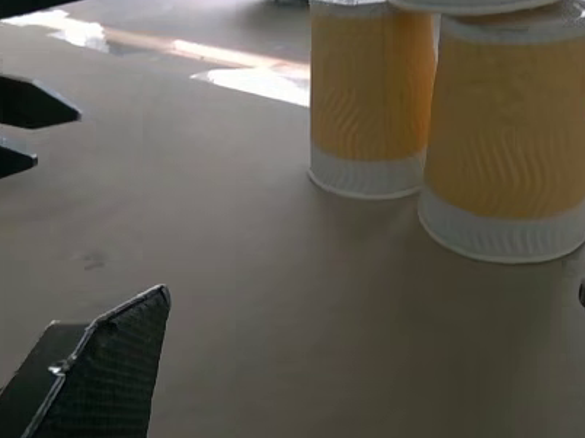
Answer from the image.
1. Tell me the distance from the viewpoint to the spot at (347, 12).
A: 15 cm B: 9 cm C: 24 cm D: 6 cm
C
2. Could you work out the distance between the spot at (558, 246) and the spot at (347, 12)?
A: 12 cm B: 9 cm C: 6 cm
A
3. Need depth of the spot at (70, 395) from the camera.
A: 5 cm B: 3 cm C: 7 cm D: 2 cm
C
4. The spot at (440, 166) is further than the spot at (501, 25) by how much? Use centimetres. No need to be exact.
3 cm
5. Quick one: depth of the spot at (558, 246)?
A: 97 cm B: 35 cm C: 21 cm D: 58 cm
C
6. How distant is the spot at (70, 395) from the spot at (440, 166)?
A: 18 cm B: 39 cm C: 82 cm
A
7. From this vantage point, how far off is the spot at (47, 402)?
A: 3 cm B: 6 cm C: 2 cm D: 4 cm
B
8. Depth to the spot at (83, 434), please.
A: 2 cm B: 5 cm C: 7 cm D: 3 cm
C
